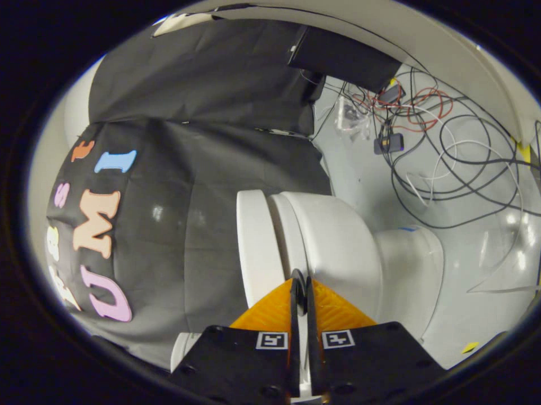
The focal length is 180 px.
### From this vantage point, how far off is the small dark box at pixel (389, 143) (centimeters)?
Depth: 47.3 cm.

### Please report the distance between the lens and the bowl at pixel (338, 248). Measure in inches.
5.8 in, roughly.

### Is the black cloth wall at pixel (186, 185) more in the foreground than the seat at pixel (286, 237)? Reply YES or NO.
NO.

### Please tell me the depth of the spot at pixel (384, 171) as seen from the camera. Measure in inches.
Maybe 20.3 in.

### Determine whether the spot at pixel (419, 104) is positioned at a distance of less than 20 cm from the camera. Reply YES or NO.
NO.

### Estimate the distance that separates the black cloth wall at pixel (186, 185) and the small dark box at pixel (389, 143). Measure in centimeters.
Approximately 78.4 cm.

